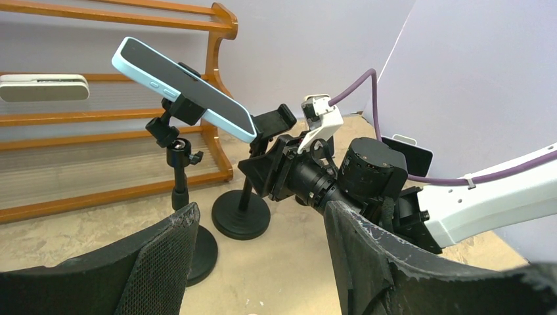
To center the gripper on the phone @ (142, 63), go left or right?
left
How far in front of the end effector tip, along its axis, is the phone @ (142, 63)? A rough figure will do.
approx. 6 inches
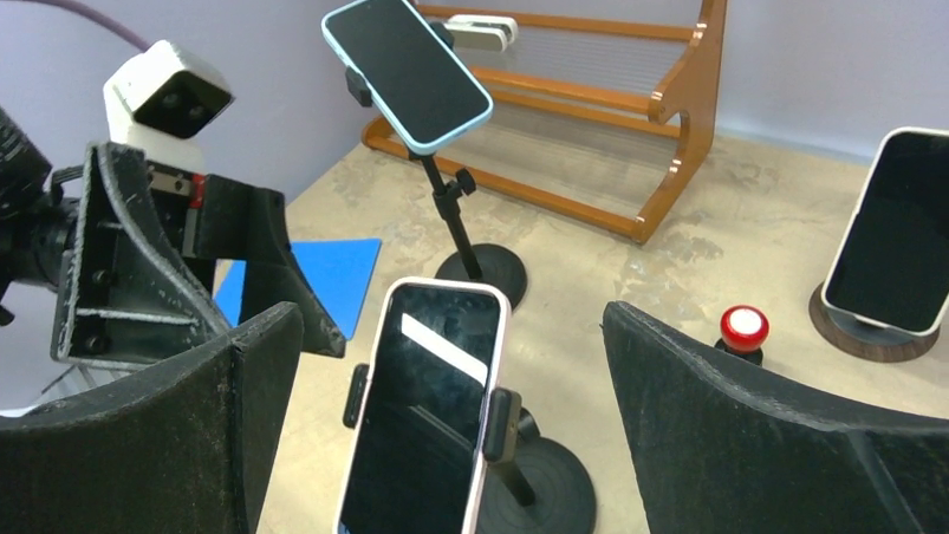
To center the gripper on the black round-based phone stand @ (564, 509), go left or right?
right
How far in front of the end effector tip, along its axis, is the red-topped knob? A rough figure will do.
approx. 5 inches
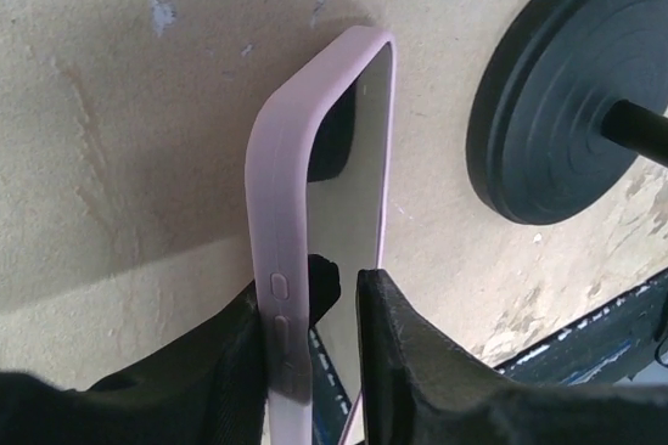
How far in front of the end effector tip, along its axis, is the phone @ (326, 175)? A rough figure will do.
approx. 1 inch
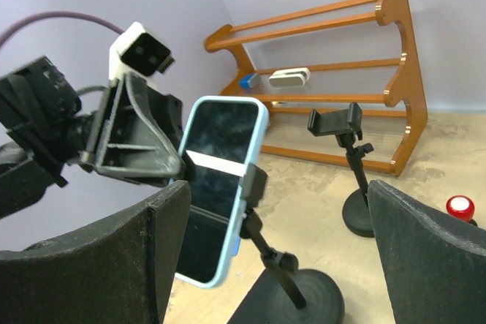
How far in front of the end effector tip, along its axis, is the red-topped knob? A rough figure will do.
approx. 5 inches
